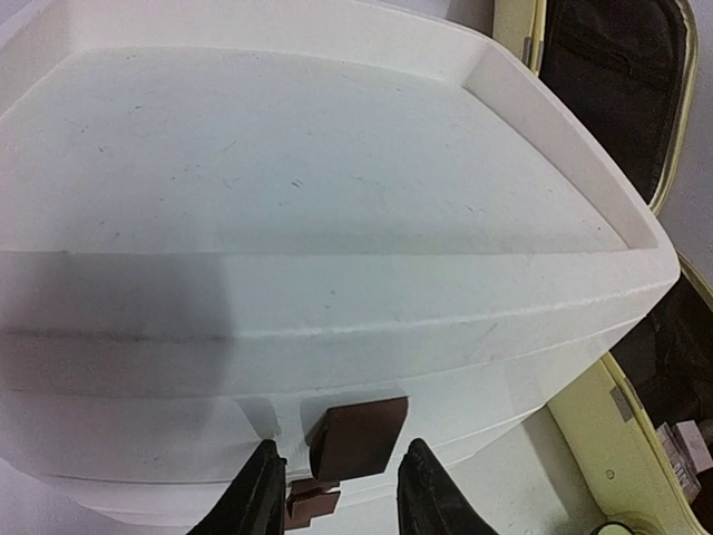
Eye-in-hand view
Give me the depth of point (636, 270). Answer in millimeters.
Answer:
~101 mm
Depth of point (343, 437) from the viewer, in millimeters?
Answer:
~91 mm
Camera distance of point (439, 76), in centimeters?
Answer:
~22.1 cm
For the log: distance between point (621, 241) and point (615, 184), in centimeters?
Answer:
~2.5 cm
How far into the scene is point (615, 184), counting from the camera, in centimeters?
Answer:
~13.7 cm
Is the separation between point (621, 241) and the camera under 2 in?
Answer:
nope
